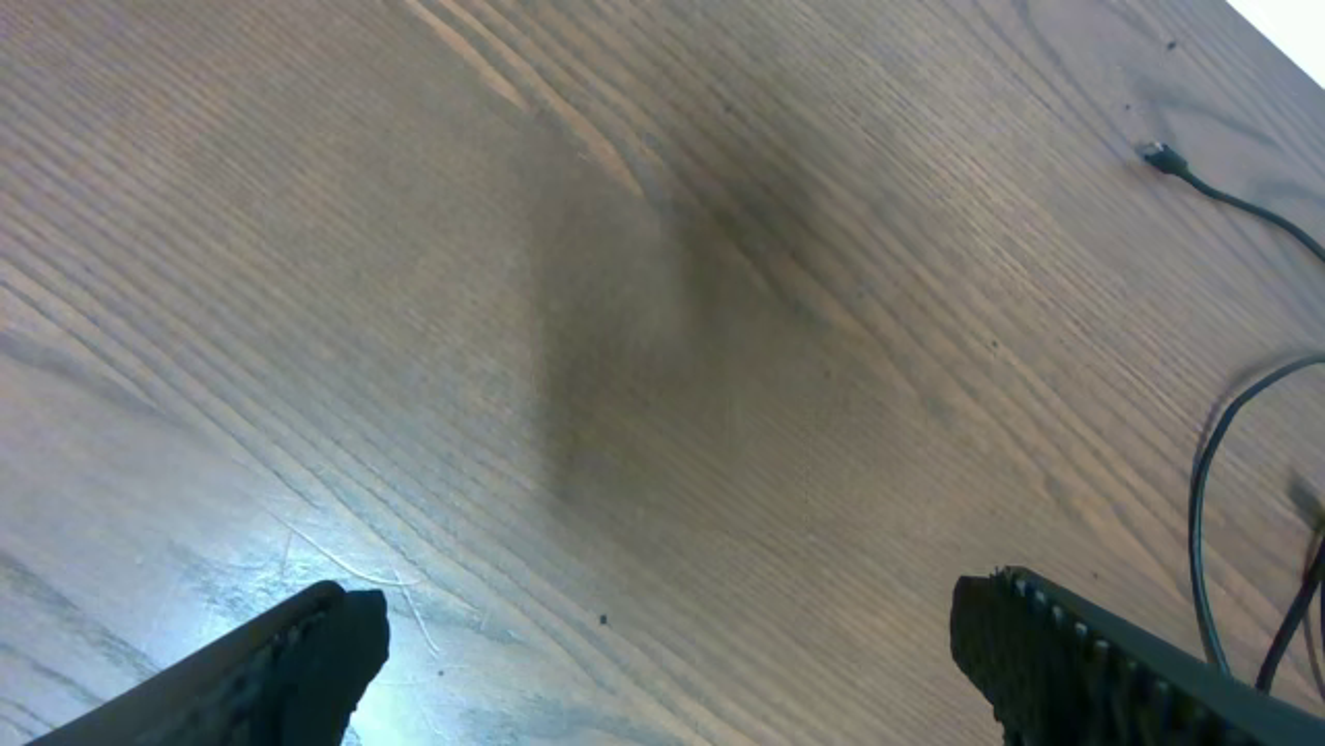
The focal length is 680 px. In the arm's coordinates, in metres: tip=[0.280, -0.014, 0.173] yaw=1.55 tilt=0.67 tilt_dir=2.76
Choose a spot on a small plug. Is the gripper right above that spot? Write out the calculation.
Small plug: pixel (1156, 154)
Going straight down, the gripper lands at: (538, 530)
Gap right in the picture ≈ 0.334 m
Gap up in the picture ≈ 0.207 m
Picture right, in the arm's axes = (cos(yaw), sin(yaw)) = (cos(1.55), sin(1.55)) = (0.021, 1.000)
Picture up, in the arm's axes = (-sin(yaw), cos(yaw)) = (-1.000, 0.021)
Move = gap right × picture right + gap up × picture up = 0.334 × (0.021, 1.000) + 0.207 × (-1.000, 0.021) = (-0.200, 0.338) m
Goal = tip + move = (0.280, -0.014) + (-0.200, 0.338) = (0.080, 0.324) m
Distance to move = √((-0.200)² + 0.338²) = 0.393 m
Lined up (within 0.02 m)? 0.393 ≥ 0.02, so no
